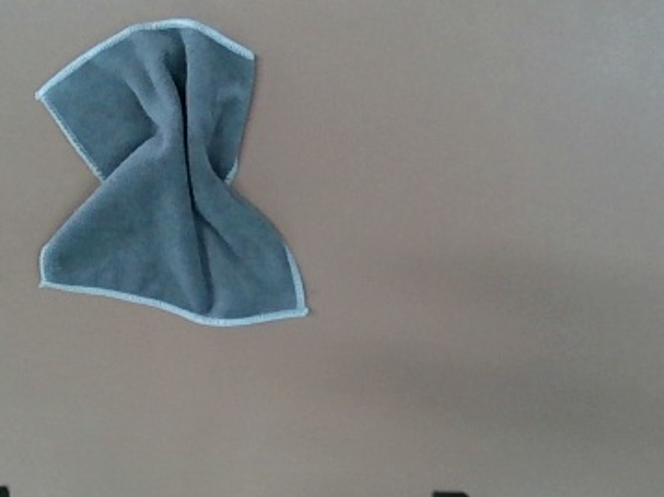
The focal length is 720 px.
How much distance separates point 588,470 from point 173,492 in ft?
1.210

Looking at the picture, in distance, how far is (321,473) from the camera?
2.089 feet

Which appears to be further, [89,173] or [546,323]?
[546,323]

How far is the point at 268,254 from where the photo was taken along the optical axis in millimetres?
577

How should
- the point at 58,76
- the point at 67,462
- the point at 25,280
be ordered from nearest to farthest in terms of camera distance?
the point at 58,76
the point at 25,280
the point at 67,462

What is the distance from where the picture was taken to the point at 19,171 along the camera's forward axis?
1.802 feet

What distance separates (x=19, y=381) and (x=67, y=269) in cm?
11.3

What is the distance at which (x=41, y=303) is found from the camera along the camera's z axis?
0.580m

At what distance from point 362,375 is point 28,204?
1.013ft

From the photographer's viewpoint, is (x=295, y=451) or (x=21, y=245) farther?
(x=295, y=451)

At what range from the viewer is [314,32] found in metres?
0.535

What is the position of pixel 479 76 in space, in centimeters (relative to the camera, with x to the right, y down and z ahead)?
(11.0, -13.0, 55.1)

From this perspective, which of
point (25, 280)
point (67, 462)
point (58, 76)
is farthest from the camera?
point (67, 462)

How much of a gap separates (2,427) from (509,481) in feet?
1.474

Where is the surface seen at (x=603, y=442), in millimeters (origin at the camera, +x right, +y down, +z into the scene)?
(235, 169, 643)

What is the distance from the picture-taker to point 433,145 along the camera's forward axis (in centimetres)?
56.3

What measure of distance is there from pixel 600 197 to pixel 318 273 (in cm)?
23.1

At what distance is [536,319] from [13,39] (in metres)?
0.470

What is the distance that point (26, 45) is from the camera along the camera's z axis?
1.719 ft

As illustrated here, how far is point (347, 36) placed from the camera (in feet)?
1.762

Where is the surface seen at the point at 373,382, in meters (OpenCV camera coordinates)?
(0.034, 0.114, 0.615)

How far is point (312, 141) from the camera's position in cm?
55.7

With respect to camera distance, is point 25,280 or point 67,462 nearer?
point 25,280
